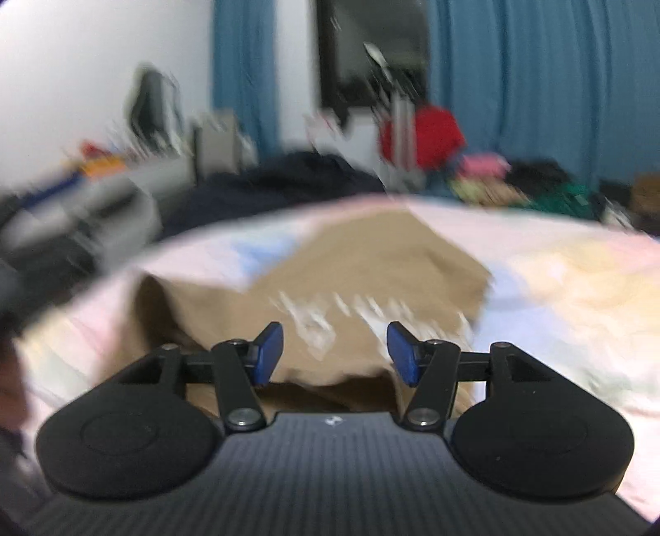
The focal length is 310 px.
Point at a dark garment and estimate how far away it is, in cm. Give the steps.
Position in the image: (294, 179)
Edge pixels: (262, 164), (271, 210)
Span in the image = √((271 - 262)² + (210 - 164)²) = 47 px
Physical span ≈ 10.1 cm
Depth = focal length · physical span / span in the image = 310 · 10.1 / 47 = 66.6 cm
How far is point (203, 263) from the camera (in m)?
0.474
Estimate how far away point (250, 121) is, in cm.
193.0
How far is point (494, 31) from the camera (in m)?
1.099
